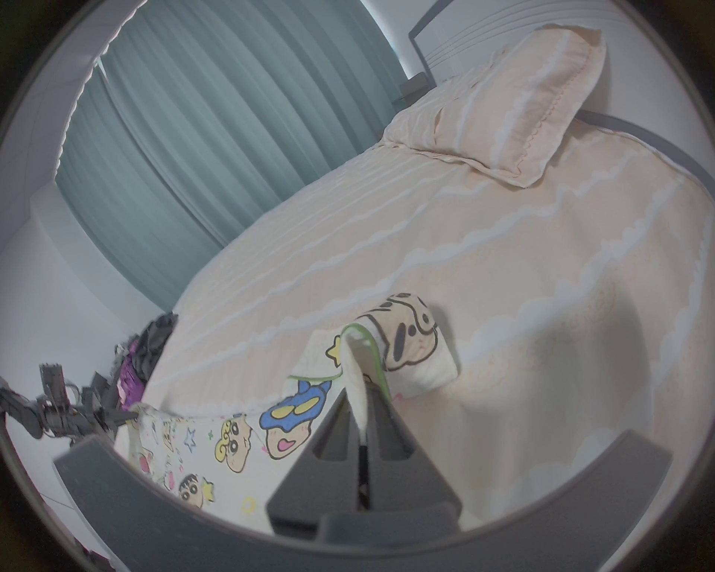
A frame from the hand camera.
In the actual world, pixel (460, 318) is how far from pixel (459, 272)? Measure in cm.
roughly 3.7 cm
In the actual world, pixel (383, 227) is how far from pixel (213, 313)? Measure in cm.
roughly 40.5 cm
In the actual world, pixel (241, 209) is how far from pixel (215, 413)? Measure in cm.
roughly 147.9 cm
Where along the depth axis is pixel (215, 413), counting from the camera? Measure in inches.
About 6.1 in.
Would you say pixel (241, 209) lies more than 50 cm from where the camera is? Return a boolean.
True
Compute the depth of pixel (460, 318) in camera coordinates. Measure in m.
Close to 0.108 m.
